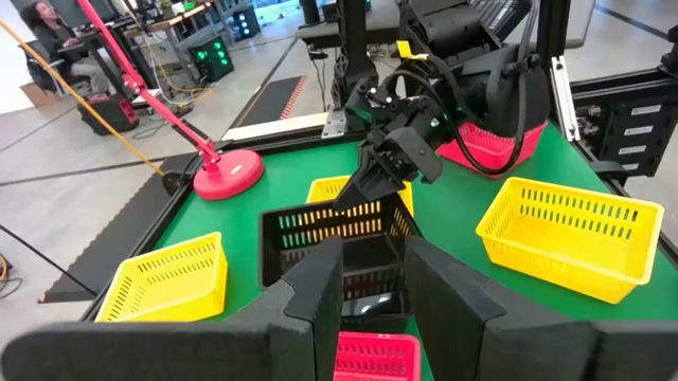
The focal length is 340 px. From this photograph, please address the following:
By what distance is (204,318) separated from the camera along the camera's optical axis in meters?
0.45

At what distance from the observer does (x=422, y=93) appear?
14.14 inches

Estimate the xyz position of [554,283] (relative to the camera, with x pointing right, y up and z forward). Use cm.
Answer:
(22.9, -9.6, 36.7)

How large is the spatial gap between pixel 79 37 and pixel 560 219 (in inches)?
183.09

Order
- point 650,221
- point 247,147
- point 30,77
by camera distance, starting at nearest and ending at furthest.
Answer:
point 650,221 → point 247,147 → point 30,77

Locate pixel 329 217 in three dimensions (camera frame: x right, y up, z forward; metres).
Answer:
(-0.013, -0.026, 0.391)

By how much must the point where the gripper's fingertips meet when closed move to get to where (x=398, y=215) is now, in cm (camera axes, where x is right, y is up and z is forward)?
(5.6, -0.6, 29.0)

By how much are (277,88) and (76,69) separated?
2603mm

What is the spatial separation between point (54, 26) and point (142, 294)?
16.371 feet

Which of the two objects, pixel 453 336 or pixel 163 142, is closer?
pixel 453 336

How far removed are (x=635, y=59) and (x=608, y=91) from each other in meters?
2.61

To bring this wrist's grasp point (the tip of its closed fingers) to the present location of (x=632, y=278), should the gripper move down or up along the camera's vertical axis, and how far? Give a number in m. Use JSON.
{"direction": "down", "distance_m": 0.055}

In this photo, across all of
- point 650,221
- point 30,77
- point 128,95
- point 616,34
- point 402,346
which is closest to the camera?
point 402,346

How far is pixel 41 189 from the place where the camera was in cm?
313.2

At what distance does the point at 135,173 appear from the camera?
2.95 meters

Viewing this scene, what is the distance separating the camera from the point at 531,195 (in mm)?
429

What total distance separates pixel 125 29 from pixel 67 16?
59.4 centimetres

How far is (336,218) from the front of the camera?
389 millimetres

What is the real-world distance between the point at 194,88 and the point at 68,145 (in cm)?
161.7

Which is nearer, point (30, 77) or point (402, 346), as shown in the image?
point (402, 346)

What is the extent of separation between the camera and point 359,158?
0.39 m

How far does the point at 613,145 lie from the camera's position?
676mm

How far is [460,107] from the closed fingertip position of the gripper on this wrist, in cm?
26.3

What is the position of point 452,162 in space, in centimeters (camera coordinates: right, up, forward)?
(19.1, 5.5, 59.0)

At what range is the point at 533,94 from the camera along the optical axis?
292 millimetres

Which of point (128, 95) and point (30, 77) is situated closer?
point (128, 95)

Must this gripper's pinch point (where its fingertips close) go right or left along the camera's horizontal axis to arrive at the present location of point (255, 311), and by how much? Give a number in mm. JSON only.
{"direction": "left", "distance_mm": 25}
